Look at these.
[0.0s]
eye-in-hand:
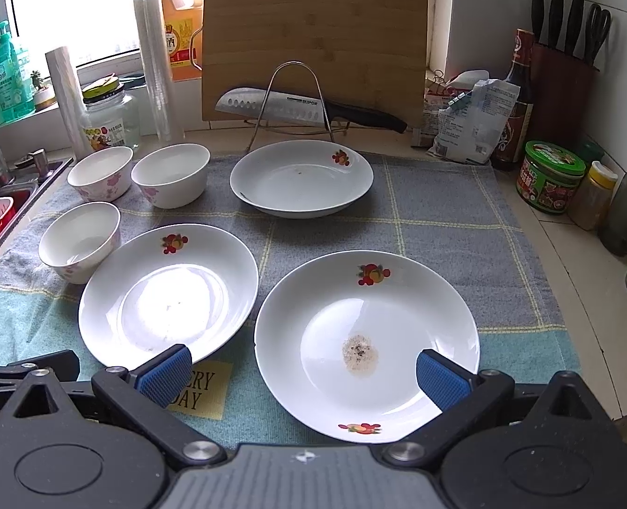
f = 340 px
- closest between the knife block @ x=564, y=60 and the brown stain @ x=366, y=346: The brown stain.
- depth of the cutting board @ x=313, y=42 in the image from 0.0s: 45.3 centimetres.
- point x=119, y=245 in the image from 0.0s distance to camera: 34.1 centimetres.
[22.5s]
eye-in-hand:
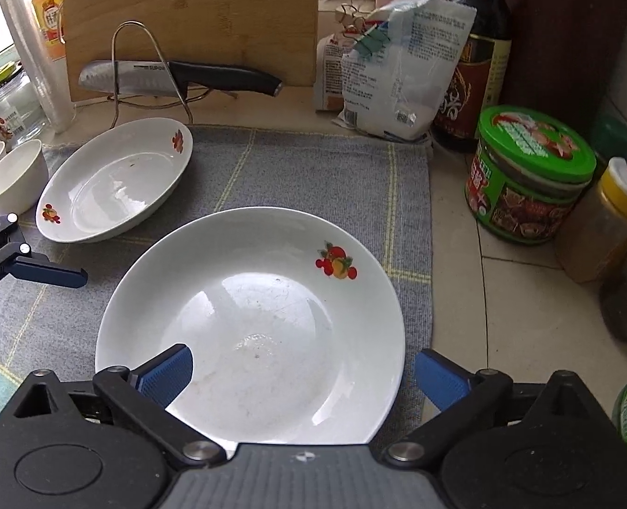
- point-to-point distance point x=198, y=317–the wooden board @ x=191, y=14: 31.0 centimetres.
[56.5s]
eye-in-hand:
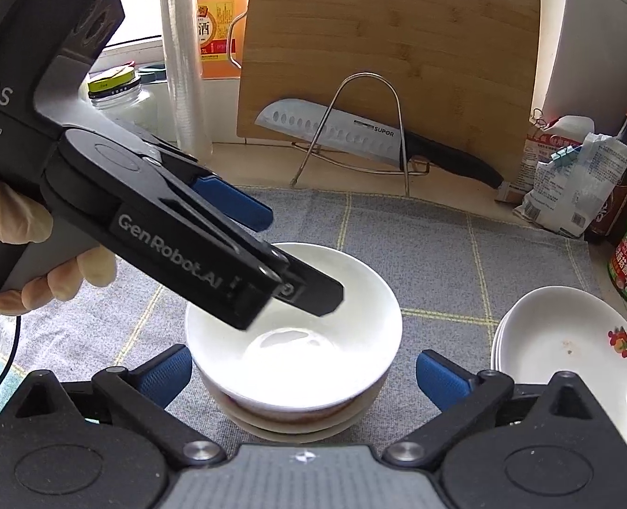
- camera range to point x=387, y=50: 34.4 centimetres.
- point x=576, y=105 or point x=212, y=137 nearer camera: Point x=576, y=105.
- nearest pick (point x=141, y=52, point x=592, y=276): Point x=592, y=276.
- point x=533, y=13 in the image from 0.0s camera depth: 36.5 centimetres.
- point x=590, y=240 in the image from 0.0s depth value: 39.0 centimetres.
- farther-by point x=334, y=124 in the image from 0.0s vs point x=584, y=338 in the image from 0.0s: 22.4 centimetres.
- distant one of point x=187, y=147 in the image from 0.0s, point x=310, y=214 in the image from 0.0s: Point x=187, y=147 in the image from 0.0s.
